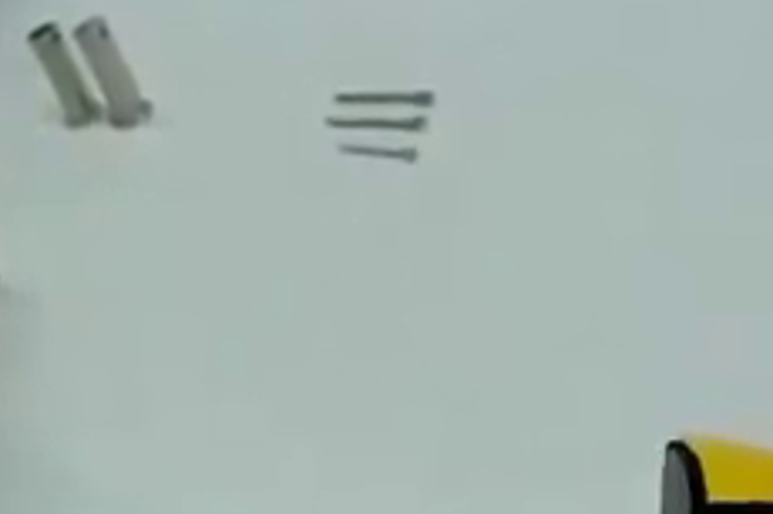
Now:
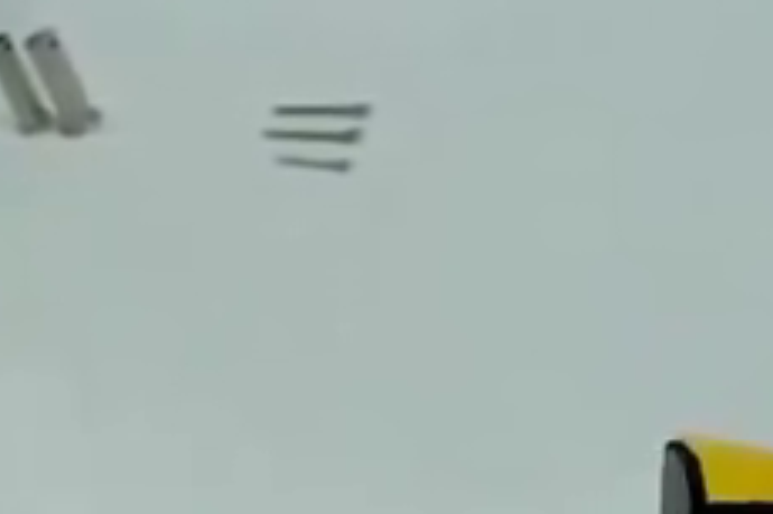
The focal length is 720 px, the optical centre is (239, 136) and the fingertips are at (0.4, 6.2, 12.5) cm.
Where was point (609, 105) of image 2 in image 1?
[670, 93]
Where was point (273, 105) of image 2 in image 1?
[335, 93]
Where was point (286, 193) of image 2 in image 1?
[344, 184]
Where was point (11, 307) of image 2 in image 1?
[59, 304]
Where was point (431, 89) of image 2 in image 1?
[483, 75]
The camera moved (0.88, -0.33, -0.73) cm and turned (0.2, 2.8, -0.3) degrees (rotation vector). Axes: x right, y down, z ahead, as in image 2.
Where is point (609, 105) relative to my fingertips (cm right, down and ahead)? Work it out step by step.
In image 1: (670, 93)
Lens distortion: too large to triangulate
Estimated depth ~ 29.7 cm
Right of the camera ~ 16.8 cm
Down from the camera ~ -1.4 cm
From the fingertips = (right, down, depth) - fingertips = (16.8, -1.4, 29.7) - (0.4, 6.2, 12.5) = (16.4, -7.6, 17.2) cm
Would closing now pinch that exact spot? no
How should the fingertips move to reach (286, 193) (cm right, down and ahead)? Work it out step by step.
In image 1: (344, 184)
Lens distortion: small
Corrected for the turn = (344, 184) rotated by (-0.2, -2.8, 0.3) degrees = (308, 187)
Parallax in x = 308 - 286 = 22 px
Pixels from centre = 308 - 239 = 69 px
Depth = (focal length * move right - pixels from centre * move ahead) / parallax = (720 * 0.88 - 69 * (-0.73)) / 22 = (633.6 - (-50.37)) / 22 = 683.97 / 22 = 31.1 cm
Right of the camera = (x - centre x) * depth / focal length = (286 - 239) * 31.1 / 720 = 2.0 cm
Down from the camera = (y - centre y) * depth / focal length = (193 - 136) * 31.1 / 720 = 2.5 cm
From the fingertips = (right, down, depth) - fingertips = (2.0, 2.5, 31.1) - (0.4, 6.2, 12.5) = (1.6, -3.7, 18.6) cm
Would closing now pinch that exact spot? no
